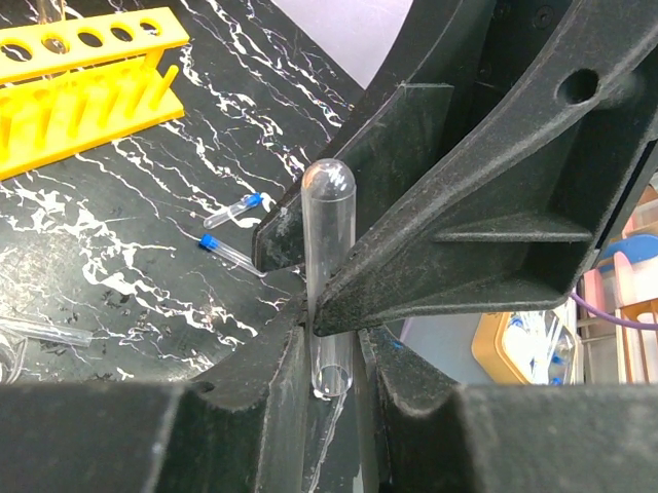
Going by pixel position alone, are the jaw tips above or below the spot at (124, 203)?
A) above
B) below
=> B) below
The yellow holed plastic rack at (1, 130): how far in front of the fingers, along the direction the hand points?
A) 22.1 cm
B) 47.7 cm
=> A) 22.1 cm
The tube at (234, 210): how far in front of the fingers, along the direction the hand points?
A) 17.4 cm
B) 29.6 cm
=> B) 29.6 cm
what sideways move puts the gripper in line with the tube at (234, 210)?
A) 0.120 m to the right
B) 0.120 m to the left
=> B) 0.120 m to the left
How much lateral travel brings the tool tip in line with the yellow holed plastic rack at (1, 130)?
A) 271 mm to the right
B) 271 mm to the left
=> B) 271 mm to the left
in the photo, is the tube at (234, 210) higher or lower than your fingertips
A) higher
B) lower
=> A) higher
